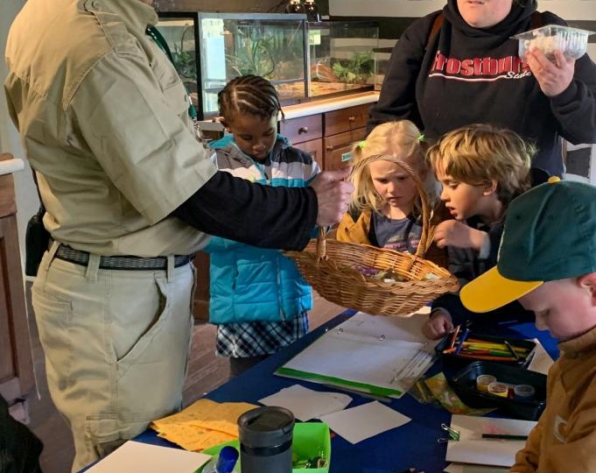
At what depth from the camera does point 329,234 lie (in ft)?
8.41

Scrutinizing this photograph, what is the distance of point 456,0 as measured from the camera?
227cm

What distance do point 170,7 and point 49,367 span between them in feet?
10.3

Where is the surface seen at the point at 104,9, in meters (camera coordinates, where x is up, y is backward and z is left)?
(0.43, -1.51, 0.36)

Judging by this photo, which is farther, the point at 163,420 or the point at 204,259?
the point at 204,259

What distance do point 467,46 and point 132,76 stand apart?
1.17 meters

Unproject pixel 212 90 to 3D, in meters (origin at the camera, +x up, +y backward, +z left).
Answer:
(0.75, -4.08, 0.44)

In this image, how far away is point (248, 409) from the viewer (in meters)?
1.51

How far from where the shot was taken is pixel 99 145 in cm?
143

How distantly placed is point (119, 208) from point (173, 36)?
2606mm

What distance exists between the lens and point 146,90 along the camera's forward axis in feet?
4.70

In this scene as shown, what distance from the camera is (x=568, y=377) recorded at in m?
1.11

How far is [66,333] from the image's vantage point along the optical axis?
63.0 inches

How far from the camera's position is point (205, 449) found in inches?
54.0

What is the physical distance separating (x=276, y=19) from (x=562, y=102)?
280cm

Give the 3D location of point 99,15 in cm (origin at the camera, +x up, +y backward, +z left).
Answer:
(40, -146, 36)

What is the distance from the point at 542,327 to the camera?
113 centimetres

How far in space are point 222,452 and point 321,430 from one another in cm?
21

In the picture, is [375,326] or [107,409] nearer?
[107,409]

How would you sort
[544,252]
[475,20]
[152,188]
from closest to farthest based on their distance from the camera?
[544,252], [152,188], [475,20]

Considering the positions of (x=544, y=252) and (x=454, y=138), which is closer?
(x=544, y=252)

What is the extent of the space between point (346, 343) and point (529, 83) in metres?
0.92

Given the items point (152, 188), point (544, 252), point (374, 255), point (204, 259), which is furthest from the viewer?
point (204, 259)
